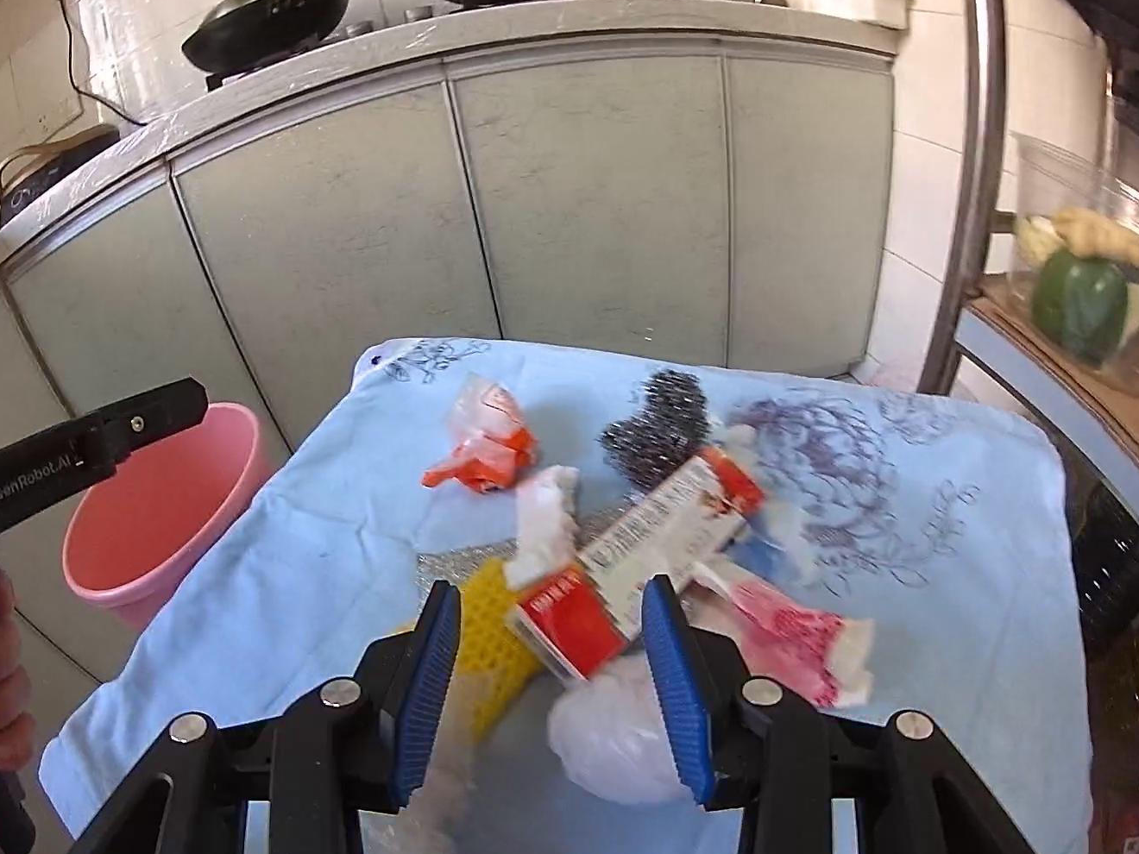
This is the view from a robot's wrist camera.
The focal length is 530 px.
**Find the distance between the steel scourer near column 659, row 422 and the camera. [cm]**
I'd estimate 26.2 centimeters.

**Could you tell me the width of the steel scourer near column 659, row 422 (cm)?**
Approximately 3.6 centimeters.

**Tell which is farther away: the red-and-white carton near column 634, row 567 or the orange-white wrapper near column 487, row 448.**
The orange-white wrapper is further.

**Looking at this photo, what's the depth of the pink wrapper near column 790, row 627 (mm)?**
Maybe 189 millimeters.

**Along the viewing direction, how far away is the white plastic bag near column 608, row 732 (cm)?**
It's 15.8 centimeters away.

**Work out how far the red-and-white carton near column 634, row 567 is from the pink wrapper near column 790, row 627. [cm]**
My estimate is 7.0 centimeters.

